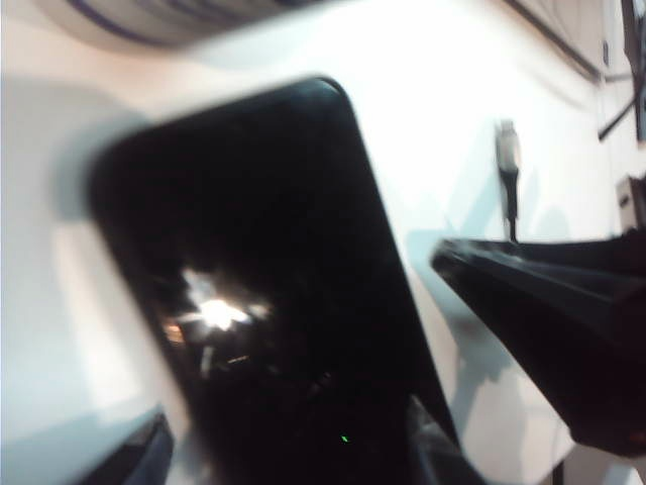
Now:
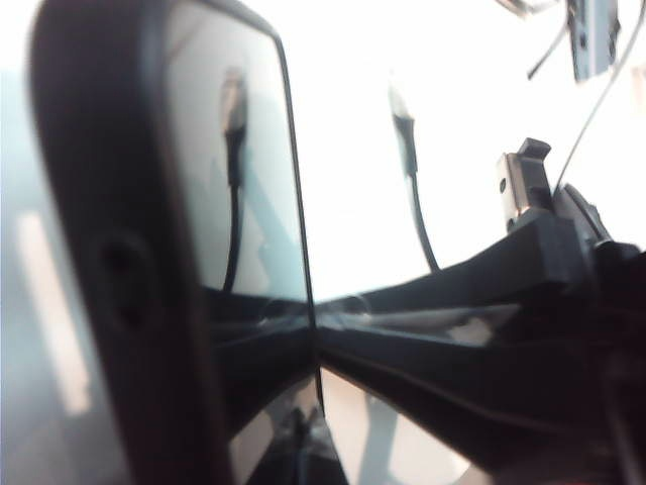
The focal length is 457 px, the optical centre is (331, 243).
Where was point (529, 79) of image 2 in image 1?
[600, 139]
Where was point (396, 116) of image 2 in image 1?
[501, 170]
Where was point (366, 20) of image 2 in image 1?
[489, 93]
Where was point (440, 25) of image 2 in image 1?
[538, 96]
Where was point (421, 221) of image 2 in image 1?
hidden
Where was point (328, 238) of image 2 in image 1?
hidden
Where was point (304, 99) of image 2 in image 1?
[445, 155]
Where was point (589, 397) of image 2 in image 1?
out of view
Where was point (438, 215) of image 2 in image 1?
hidden
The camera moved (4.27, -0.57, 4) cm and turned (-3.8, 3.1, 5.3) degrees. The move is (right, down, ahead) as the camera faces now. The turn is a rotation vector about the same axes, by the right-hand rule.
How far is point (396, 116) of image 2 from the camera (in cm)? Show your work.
Match in image 1: (501, 170)
Lens distortion: small
Corrected for the turn = (501, 170) rotated by (3.8, -3.1, -5.3) degrees = (467, 126)
Disparity in x = 467 - 396 = 71 px
Pixels from centre = 467 - 331 = 136 px
Depth = (focal length * move right - pixels from centre * move ahead) / disparity = (457 * 4.27 - 136 * 4) / 71 = (1951.39 - 544) / 71 = 1407.39 / 71 = 19.8 cm
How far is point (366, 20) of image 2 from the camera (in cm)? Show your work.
Match in image 1: (489, 93)
Lens distortion: small
Corrected for the turn = (489, 93) rotated by (3.8, -3.1, -5.3) degrees = (449, 48)
Disparity in x = 449 - 366 = 83 px
Pixels from centre = 449 - 331 = 118 px
Depth = (focal length * move right - pixels from centre * move ahead) / disparity = (457 * 4.27 - 118 * 4) / 83 = (1951.39 - 472) / 83 = 1479.39 / 83 = 17.8 cm
